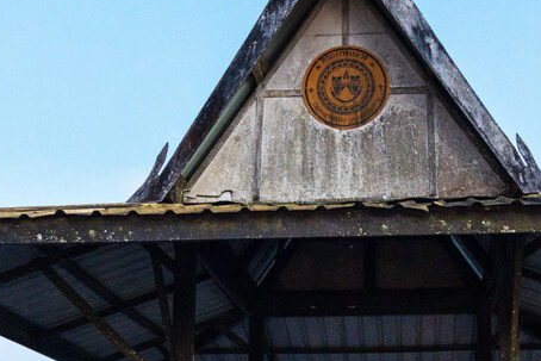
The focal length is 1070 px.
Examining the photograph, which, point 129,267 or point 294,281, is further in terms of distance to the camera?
point 294,281

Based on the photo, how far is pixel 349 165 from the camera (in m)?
11.0

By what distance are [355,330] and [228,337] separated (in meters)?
1.77

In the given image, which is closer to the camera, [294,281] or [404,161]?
[404,161]

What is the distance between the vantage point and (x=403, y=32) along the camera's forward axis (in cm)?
1116

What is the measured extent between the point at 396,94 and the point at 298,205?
9.83 feet

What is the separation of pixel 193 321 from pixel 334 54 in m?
3.36

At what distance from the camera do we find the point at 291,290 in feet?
45.3

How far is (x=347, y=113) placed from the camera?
1121cm

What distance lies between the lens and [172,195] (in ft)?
36.6

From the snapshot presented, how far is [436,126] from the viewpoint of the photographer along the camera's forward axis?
11091mm

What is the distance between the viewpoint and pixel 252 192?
11.1 m

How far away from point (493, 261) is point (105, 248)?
4.15 m

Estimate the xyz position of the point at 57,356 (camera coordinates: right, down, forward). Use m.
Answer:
(-2.66, 2.20, 13.09)

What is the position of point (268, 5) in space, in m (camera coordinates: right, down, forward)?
(-0.03, -1.81, 11.26)

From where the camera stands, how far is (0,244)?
941 centimetres

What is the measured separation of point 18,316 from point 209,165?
288 cm

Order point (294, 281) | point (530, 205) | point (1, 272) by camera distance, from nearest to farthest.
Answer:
point (530, 205) < point (1, 272) < point (294, 281)

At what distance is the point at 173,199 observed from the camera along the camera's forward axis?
11.2 metres

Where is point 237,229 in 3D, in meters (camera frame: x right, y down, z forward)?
(-0.27, 0.40, 8.70)

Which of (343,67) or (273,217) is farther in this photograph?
(343,67)

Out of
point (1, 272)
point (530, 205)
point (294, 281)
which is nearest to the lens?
point (530, 205)

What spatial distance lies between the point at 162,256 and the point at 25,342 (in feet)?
9.62
